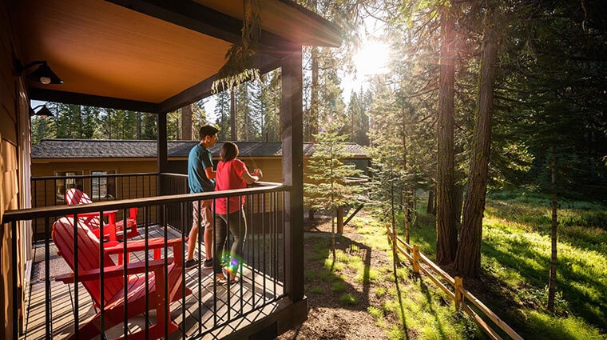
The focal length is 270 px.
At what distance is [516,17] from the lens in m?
4.93

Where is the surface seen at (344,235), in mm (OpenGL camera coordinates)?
(1784, -2841, -11820)

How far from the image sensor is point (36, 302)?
297 cm

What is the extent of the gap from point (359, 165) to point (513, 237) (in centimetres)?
2602

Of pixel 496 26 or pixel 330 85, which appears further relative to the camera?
pixel 330 85

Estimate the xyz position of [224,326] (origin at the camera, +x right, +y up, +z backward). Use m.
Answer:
(-0.76, -1.51, -2.62)

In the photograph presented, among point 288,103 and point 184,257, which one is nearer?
point 184,257

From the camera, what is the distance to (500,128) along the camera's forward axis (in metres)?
8.93

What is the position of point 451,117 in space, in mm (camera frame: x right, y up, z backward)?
(4427, 1575, -8141)

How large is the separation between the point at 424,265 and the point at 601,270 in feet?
20.9

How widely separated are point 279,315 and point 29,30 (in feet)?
12.5

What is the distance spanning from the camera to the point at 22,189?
10.3 ft

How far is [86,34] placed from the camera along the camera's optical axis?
280 cm

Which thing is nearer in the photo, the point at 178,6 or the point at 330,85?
the point at 178,6

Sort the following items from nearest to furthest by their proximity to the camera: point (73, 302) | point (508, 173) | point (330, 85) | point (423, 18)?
point (73, 302), point (423, 18), point (508, 173), point (330, 85)

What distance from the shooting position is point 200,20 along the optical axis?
2.35 meters

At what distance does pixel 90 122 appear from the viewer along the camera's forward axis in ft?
105

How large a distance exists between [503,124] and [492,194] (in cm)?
2058

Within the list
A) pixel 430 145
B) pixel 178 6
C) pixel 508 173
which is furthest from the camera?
pixel 430 145

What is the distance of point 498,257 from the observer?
10367 mm

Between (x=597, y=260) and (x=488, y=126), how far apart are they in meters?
8.35

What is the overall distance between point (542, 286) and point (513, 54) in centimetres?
689

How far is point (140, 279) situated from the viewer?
2.74 m
